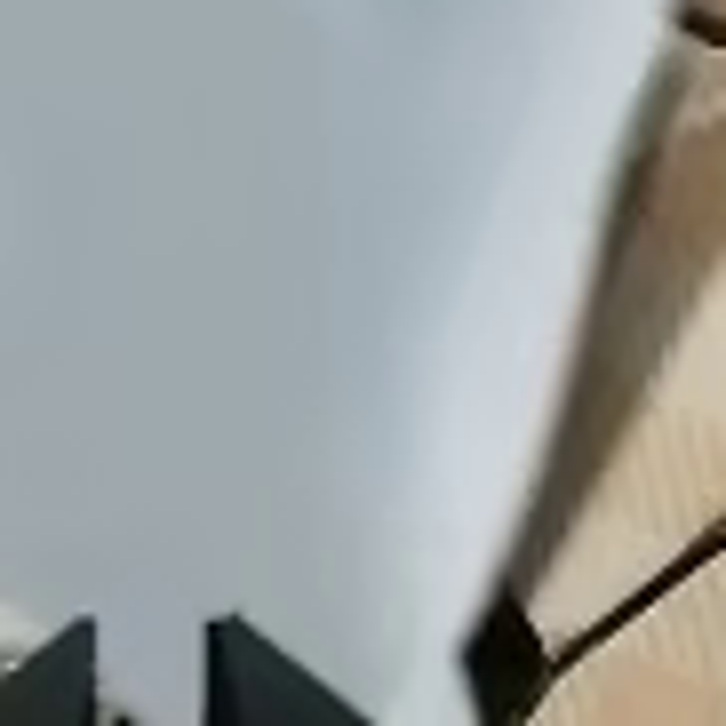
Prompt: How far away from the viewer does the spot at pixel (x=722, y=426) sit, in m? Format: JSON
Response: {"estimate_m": 0.747}

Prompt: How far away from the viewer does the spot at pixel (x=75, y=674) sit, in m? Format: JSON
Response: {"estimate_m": 0.175}

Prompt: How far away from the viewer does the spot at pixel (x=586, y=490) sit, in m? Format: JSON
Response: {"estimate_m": 0.735}

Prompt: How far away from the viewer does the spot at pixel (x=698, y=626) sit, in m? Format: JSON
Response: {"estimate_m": 0.776}

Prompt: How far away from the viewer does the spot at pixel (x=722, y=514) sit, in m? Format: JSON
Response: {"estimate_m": 0.757}

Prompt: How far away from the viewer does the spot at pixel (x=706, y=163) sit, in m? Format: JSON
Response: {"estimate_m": 0.747}

